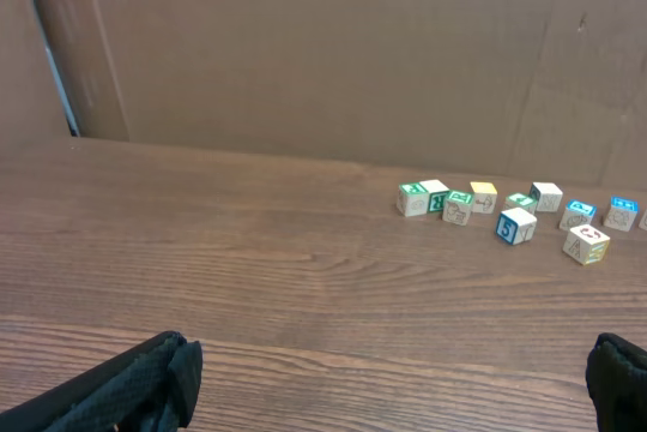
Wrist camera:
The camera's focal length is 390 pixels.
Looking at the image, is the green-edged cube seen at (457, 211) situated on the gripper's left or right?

right

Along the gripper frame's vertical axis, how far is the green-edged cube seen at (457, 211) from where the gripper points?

down: 13 cm

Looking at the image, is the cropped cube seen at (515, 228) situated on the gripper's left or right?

right

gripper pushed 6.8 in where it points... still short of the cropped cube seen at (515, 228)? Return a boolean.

true

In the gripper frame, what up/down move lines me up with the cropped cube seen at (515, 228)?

down: 13 cm

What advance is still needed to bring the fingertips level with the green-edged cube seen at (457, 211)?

~36 cm

